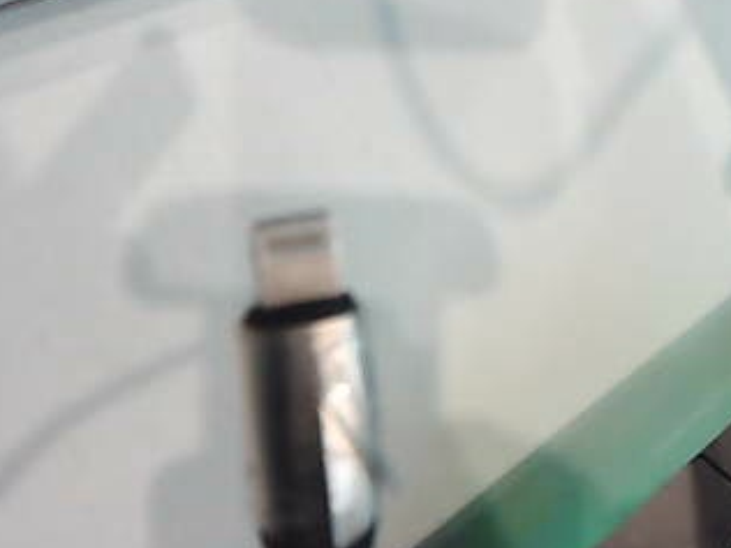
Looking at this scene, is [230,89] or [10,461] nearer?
[10,461]

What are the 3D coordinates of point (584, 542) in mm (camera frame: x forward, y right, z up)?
(302, 62, -76)

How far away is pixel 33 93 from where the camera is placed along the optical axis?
229mm

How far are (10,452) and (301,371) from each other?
158 mm

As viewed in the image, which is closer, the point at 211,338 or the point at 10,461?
the point at 10,461

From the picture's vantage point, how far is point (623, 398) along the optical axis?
315 millimetres

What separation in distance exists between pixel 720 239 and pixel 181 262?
0.623 ft

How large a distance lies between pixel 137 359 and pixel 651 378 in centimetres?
16.3

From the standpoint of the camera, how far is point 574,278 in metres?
0.31

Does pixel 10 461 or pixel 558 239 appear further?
pixel 558 239

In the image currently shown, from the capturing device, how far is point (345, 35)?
10.77 inches

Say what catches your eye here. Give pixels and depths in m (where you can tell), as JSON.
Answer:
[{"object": "plug", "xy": [294, 260]}, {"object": "white table", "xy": [616, 193], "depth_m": 0.322}]

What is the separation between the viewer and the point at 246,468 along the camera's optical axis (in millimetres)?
249

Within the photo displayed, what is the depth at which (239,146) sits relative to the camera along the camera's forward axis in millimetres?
254

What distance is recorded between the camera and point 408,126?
282 mm

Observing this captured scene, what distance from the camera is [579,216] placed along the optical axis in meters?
0.31

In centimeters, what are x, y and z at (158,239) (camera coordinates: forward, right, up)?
(24.1, -4.7, 0.8)

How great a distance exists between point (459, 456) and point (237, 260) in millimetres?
81
